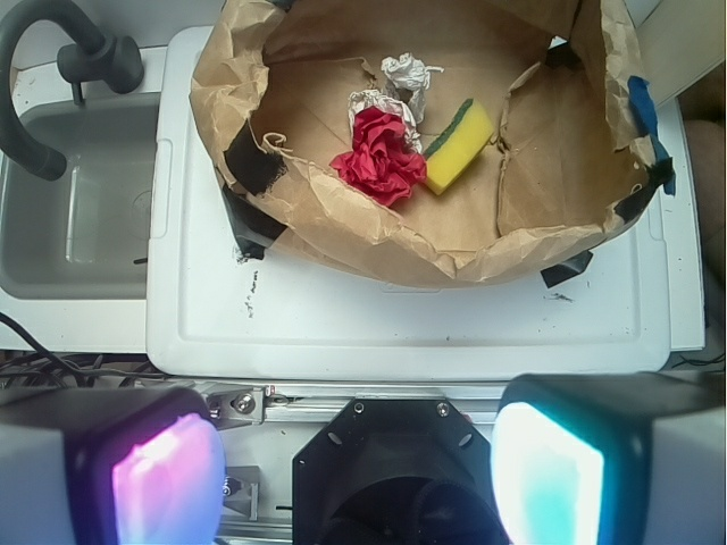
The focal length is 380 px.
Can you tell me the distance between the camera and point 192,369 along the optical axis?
0.930 ft

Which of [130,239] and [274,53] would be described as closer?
[274,53]

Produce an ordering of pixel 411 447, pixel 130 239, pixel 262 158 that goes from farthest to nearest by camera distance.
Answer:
1. pixel 130 239
2. pixel 411 447
3. pixel 262 158

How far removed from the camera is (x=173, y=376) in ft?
0.960

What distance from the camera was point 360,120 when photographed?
0.803 ft

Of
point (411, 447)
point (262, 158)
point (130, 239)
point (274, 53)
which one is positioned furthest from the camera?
point (130, 239)

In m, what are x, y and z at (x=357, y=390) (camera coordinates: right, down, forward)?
(0.009, 0.082, 0.276)

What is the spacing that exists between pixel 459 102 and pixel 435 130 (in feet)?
0.100

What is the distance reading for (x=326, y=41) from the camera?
29.1 centimetres

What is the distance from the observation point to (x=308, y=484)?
0.829 feet

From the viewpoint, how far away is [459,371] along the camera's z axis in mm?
276

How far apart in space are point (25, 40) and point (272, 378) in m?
0.389

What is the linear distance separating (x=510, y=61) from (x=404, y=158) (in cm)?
14.3

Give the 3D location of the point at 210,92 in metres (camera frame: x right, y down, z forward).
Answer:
(-0.073, -0.101, 0.199)

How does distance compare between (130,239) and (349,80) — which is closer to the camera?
(349,80)

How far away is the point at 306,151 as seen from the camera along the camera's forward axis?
290 mm

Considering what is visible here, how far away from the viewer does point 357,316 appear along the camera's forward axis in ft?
0.926

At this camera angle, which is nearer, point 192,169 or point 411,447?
point 411,447

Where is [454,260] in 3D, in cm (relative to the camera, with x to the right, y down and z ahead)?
(4.5, -0.7, 15.4)

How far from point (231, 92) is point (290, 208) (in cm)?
6.9

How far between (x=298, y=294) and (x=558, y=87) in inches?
10.18

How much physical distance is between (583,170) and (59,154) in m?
0.383

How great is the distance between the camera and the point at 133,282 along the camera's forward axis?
35.3cm
